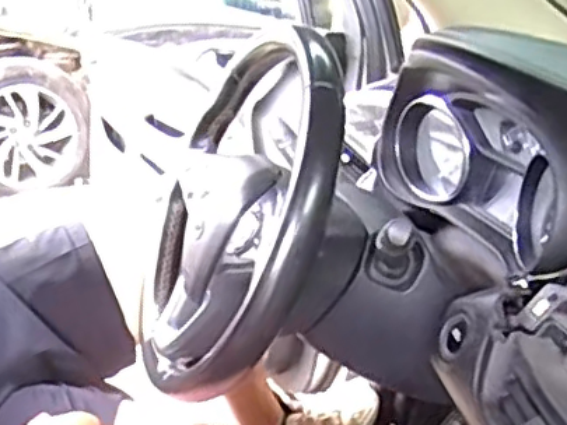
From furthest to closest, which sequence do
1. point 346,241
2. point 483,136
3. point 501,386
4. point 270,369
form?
point 270,369, point 483,136, point 346,241, point 501,386

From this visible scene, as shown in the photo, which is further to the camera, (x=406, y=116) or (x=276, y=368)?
(x=276, y=368)

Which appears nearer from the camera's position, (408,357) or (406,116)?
(408,357)

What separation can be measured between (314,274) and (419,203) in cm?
25.3

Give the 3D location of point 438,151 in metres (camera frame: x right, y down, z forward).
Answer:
(0.197, -0.077, 1.008)

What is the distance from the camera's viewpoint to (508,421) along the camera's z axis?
1.993 ft

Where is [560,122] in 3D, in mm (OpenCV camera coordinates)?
(232, -76, 671)

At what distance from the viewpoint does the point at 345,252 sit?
2.312 feet

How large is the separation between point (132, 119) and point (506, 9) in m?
0.978

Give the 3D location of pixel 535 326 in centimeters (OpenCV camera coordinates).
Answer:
(20.4, 9.2, 64.6)

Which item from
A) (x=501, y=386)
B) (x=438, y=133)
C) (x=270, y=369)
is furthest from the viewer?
(x=270, y=369)

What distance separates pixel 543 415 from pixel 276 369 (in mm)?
954

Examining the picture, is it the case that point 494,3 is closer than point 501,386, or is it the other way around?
point 501,386

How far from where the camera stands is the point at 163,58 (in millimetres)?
1727

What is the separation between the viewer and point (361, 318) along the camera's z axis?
743 mm

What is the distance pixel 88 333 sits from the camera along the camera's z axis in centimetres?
93.8

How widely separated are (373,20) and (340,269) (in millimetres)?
628

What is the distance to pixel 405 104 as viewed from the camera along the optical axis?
0.935m

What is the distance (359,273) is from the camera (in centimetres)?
71.6

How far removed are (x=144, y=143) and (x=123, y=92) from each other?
129mm

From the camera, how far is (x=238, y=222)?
0.674m

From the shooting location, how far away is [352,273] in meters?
0.713

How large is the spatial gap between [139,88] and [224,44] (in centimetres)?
30.8
